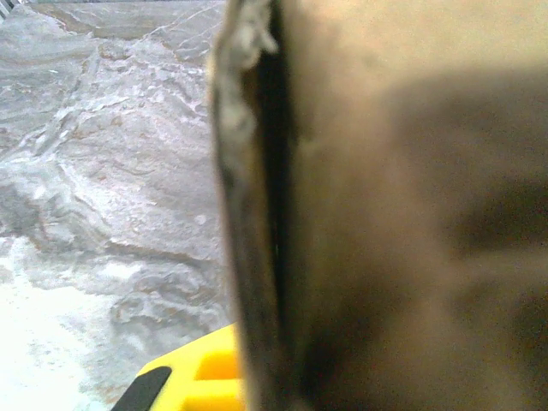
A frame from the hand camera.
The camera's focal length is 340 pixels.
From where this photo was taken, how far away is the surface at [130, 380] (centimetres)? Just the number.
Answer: 25.6
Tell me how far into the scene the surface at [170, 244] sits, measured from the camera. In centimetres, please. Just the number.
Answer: 30.5
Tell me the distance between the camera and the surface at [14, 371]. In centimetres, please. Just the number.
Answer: 26.5
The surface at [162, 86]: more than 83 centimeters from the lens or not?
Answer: No
